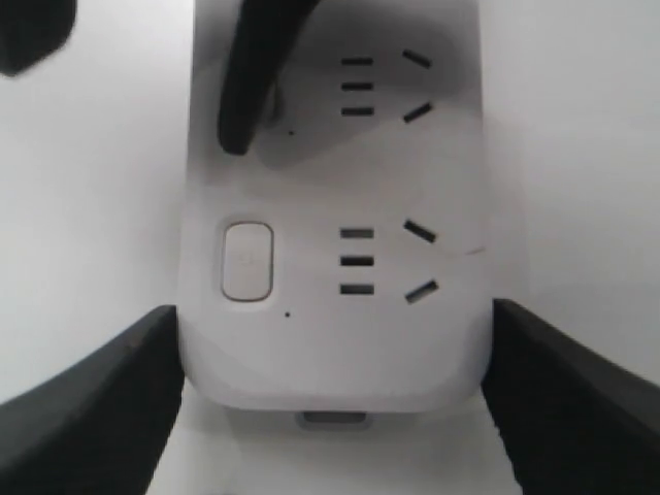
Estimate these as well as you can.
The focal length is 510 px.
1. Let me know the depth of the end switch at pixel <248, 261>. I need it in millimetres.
About 112 millimetres
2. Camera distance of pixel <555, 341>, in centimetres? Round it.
About 9 centimetres
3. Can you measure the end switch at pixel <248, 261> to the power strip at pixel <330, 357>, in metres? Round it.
About 0.03 metres
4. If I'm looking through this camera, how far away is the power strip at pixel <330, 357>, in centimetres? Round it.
About 11 centimetres
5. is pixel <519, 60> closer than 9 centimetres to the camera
No
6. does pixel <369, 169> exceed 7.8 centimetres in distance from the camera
Yes
